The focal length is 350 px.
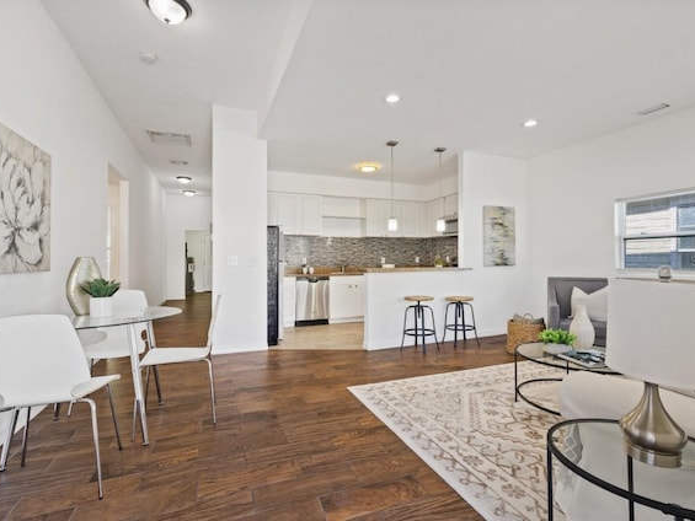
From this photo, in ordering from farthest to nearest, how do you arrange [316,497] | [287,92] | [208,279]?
[208,279], [287,92], [316,497]

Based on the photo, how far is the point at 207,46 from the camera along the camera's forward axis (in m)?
3.08

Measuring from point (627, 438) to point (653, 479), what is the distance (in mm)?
158

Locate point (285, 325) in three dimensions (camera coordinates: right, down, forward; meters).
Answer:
(-1.06, 1.12, 6.09)

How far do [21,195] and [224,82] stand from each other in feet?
7.08

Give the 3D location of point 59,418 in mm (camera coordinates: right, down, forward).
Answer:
(-2062, 1135, 2558)

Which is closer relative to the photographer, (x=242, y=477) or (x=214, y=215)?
(x=242, y=477)

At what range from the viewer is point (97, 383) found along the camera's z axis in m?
1.88

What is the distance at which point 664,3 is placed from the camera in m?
2.11

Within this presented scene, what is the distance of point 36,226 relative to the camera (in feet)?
8.43

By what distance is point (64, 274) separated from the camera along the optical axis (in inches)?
121

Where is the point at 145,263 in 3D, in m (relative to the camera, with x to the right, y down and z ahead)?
(-3.86, 0.06, 6.80)

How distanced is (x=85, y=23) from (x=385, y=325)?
415 cm

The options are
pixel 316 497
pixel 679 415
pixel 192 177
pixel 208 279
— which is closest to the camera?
pixel 679 415

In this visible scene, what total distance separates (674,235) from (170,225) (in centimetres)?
1033

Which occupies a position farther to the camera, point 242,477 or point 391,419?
point 391,419

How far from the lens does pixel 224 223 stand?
426 cm

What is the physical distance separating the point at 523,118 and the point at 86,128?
4.66m

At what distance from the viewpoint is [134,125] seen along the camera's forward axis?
197 inches

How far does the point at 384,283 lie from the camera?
4.60 meters

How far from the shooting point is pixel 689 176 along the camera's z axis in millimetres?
3565

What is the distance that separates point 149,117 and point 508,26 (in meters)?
4.41

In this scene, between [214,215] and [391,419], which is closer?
[391,419]
